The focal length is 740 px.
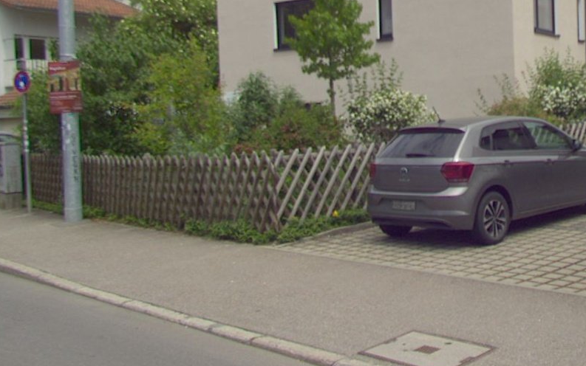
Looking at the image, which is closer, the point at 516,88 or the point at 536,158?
the point at 536,158

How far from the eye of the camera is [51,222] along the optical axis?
13984mm

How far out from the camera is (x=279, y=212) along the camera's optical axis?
950 centimetres

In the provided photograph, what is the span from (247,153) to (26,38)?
32.0m

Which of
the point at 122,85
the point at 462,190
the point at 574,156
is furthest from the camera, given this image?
the point at 122,85

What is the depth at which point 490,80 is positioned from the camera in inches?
644

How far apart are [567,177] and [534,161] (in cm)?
74

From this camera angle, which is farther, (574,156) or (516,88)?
(516,88)

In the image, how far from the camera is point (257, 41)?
21122 mm

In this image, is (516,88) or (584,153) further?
(516,88)

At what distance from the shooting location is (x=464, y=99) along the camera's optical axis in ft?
55.3

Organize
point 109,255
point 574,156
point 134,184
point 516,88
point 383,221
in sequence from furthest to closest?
point 516,88 > point 134,184 > point 109,255 > point 574,156 > point 383,221

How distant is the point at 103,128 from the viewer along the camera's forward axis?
1467 centimetres

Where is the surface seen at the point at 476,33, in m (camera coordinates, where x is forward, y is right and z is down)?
(16.51, 4.22, -3.36)

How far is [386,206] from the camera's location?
8.54 meters

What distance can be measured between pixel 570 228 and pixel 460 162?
194 cm

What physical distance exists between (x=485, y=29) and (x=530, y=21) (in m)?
1.30

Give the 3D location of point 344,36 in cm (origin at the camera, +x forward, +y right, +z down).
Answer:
(1293, 91, -251)

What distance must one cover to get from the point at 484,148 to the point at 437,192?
2.50 feet

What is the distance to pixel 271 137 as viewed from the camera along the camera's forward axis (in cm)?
1082

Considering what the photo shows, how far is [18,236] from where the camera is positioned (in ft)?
41.6

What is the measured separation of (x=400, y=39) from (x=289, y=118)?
796 cm

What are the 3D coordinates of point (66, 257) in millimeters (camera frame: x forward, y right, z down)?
(10343, -2813, 896)
